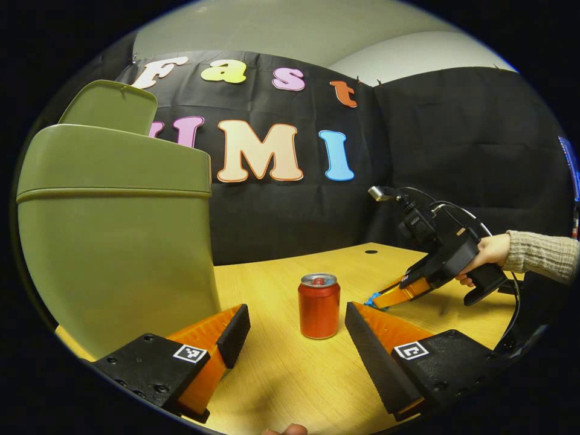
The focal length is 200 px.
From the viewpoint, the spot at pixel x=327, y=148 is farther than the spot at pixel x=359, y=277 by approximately 32.6 centimeters.
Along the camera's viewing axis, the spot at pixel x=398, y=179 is 86.4 centimeters out.
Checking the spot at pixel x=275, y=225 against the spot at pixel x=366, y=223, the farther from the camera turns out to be the spot at pixel x=366, y=223.
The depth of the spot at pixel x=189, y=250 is 13.6 centimeters.
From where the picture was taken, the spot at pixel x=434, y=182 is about 72.5 centimeters away.
